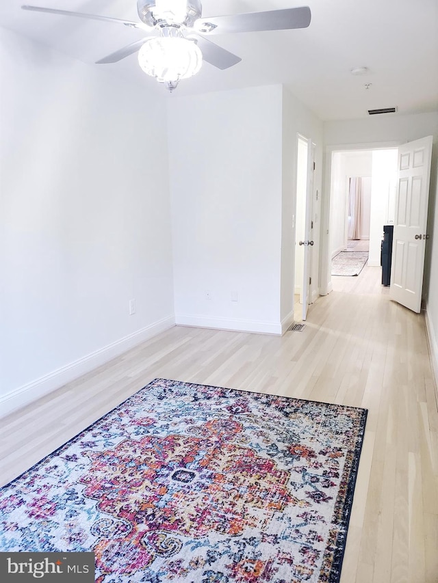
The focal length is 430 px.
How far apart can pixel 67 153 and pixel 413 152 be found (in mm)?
4220

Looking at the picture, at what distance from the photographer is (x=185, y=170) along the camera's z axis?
15.4 feet

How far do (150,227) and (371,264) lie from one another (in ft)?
20.3

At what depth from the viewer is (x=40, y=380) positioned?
10.4ft

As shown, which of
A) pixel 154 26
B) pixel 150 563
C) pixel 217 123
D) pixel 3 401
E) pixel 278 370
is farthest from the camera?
pixel 217 123

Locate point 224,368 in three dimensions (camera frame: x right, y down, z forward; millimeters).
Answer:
(50, 666, 3689)

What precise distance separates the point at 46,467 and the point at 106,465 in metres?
0.32

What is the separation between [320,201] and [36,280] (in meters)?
4.41

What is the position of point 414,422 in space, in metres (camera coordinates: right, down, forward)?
(1.24, 0.83, 2.71)

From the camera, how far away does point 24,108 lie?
2.88 meters

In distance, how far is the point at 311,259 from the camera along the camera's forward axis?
19.2ft

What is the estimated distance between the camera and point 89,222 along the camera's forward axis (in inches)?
140

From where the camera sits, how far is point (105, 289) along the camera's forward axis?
381 cm

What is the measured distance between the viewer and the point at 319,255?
6406mm

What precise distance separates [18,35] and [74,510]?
2.88 m

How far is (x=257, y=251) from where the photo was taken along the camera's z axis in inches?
179

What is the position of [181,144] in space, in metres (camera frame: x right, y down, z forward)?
(-0.41, -1.60, 4.66)

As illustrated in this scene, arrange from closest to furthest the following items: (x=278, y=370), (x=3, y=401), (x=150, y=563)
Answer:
(x=150, y=563), (x=3, y=401), (x=278, y=370)

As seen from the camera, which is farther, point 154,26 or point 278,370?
point 278,370

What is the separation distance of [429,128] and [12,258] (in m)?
5.21

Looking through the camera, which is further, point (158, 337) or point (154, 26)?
point (158, 337)

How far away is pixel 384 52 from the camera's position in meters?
3.21

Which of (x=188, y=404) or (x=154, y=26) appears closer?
(x=154, y=26)
